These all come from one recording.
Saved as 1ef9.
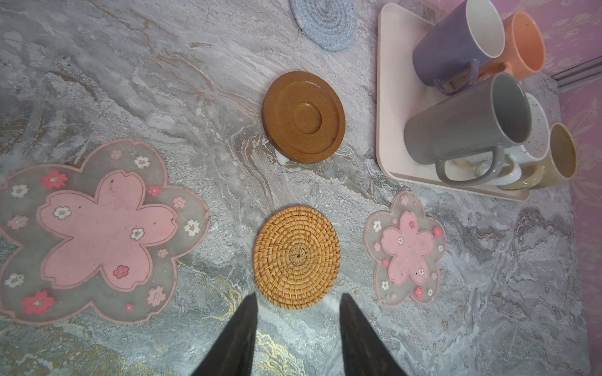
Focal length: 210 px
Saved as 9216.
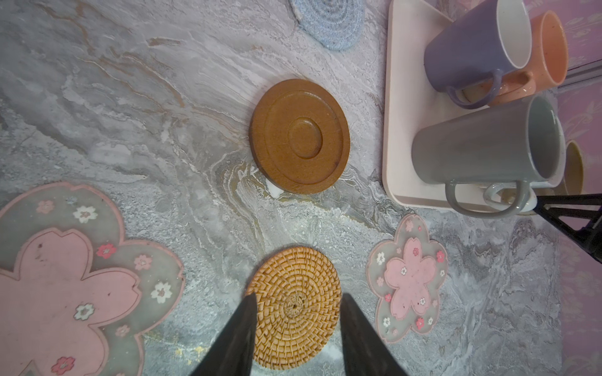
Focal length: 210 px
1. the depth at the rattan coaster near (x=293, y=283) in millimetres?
About 209 millimeters from the camera.
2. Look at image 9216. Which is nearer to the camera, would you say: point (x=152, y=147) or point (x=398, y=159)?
Point (x=152, y=147) is in front.
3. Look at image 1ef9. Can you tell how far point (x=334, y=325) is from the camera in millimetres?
I'd say 257 millimeters.
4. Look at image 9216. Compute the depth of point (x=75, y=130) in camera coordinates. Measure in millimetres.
Around 148 millimeters.
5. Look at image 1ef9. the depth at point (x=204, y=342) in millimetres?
Close to 205 millimeters.
